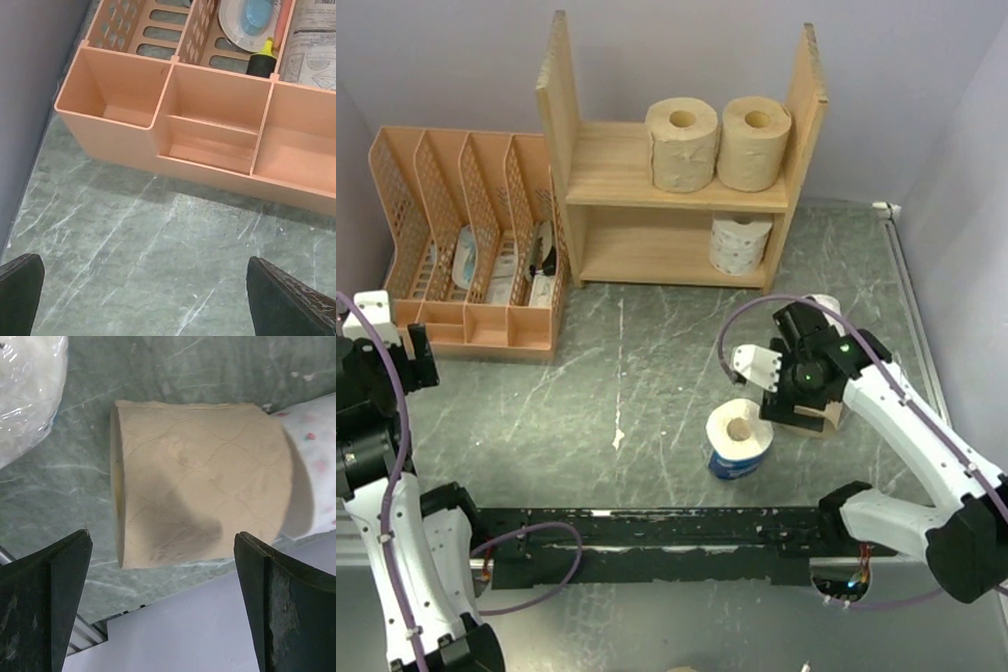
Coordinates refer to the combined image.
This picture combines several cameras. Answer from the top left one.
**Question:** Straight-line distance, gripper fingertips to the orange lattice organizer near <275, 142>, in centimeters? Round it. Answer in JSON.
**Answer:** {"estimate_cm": 25}

